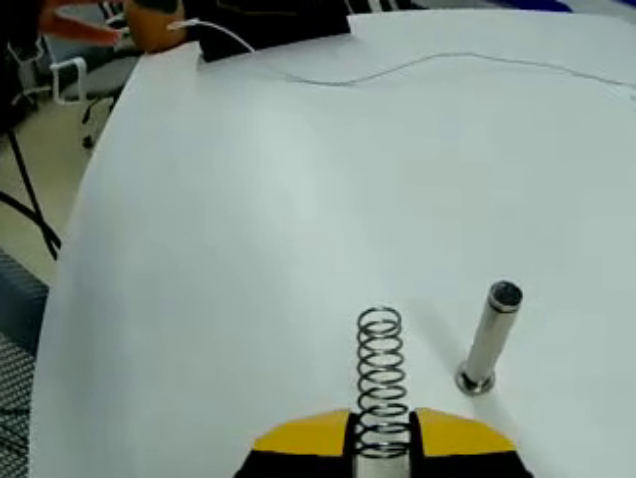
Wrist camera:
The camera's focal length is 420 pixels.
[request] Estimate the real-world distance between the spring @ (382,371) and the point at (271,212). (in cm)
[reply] about 12.8 cm
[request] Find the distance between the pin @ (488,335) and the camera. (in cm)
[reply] about 13.0 cm
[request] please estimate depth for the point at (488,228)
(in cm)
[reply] about 22.7 cm
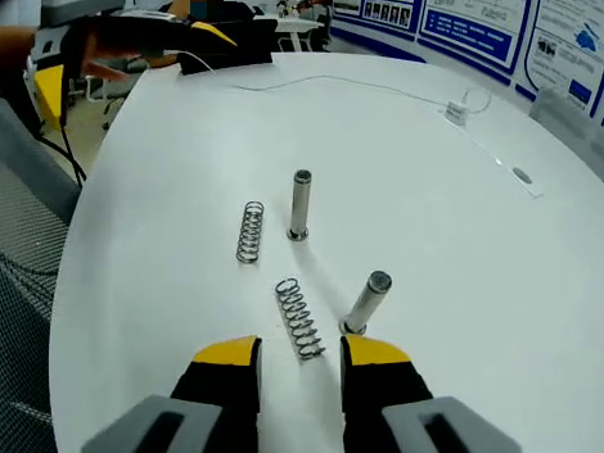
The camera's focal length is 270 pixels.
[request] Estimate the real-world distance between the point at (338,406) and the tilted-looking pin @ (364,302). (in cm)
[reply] about 6.4 cm
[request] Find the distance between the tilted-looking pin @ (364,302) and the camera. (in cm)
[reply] about 12.8 cm
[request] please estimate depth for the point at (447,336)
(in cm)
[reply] about 15.6 cm
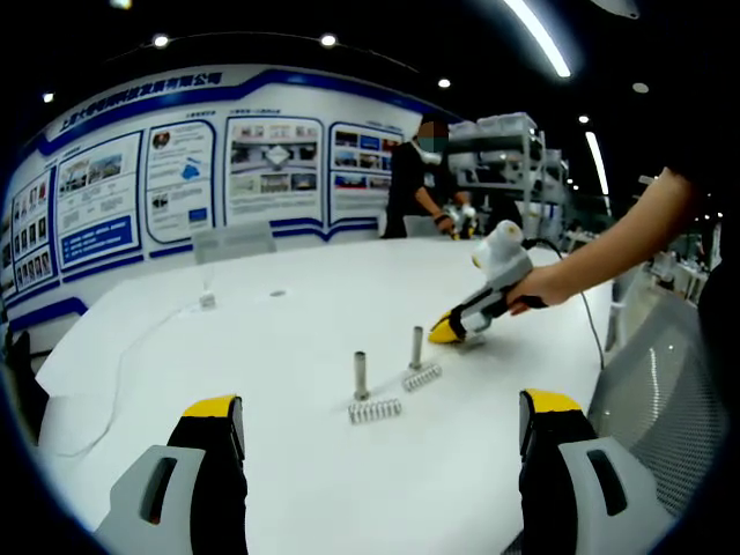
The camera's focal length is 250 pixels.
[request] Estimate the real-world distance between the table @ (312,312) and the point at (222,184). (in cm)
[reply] about 193.1 cm
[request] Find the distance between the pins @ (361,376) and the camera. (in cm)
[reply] about 23.6 cm
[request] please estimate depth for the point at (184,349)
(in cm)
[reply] about 29.6 cm
